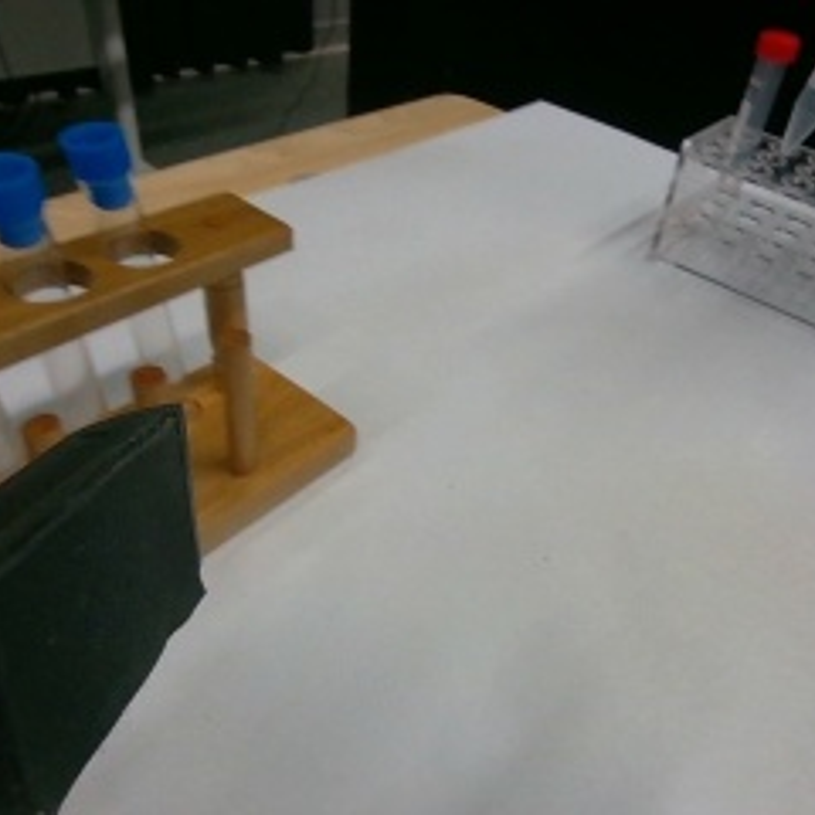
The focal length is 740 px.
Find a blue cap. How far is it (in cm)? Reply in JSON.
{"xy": [1, 178], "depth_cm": 18.0}
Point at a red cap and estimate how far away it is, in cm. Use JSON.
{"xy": [775, 49], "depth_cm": 40.4}
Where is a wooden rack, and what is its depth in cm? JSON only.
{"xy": [269, 436], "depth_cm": 27.4}
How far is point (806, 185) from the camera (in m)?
0.410
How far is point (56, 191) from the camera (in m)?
1.625
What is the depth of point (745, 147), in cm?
42.7
